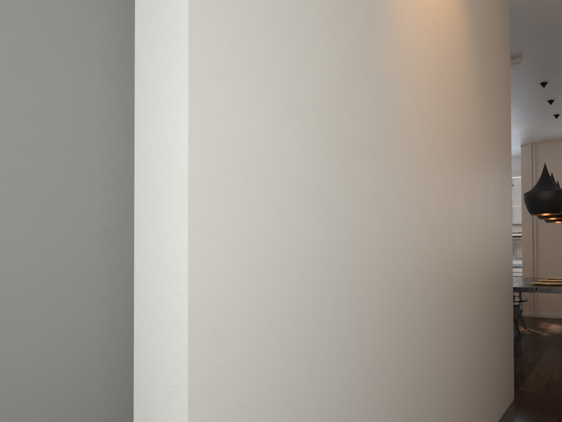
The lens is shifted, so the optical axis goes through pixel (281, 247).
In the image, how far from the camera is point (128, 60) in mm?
1925

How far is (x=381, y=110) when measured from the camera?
1.47 metres

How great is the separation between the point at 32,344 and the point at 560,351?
5064mm

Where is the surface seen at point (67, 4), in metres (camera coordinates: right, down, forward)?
(-0.75, -0.86, 1.71)

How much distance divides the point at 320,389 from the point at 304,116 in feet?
2.08

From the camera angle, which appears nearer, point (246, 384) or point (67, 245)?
point (246, 384)

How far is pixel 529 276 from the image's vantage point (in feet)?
25.7

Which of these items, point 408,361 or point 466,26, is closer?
point 408,361

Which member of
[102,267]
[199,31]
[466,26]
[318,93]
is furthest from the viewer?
[466,26]

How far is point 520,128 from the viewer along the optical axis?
688 centimetres

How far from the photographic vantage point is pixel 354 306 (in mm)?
1300

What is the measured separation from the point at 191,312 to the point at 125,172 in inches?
50.0

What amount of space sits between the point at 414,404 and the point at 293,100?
45.1 inches

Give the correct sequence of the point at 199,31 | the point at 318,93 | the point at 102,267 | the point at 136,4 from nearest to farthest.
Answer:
the point at 199,31, the point at 136,4, the point at 318,93, the point at 102,267

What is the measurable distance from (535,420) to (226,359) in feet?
8.92

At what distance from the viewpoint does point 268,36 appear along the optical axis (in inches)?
38.8

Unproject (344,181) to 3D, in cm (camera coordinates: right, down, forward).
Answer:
(16, -17, 126)

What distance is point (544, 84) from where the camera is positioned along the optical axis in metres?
5.07

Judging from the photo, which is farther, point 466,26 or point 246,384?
point 466,26

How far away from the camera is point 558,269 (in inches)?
300

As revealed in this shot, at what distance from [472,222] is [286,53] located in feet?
5.52

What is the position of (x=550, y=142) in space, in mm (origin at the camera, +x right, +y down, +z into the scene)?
(4271, -1663, 7700)

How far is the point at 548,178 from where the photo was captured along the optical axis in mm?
5008
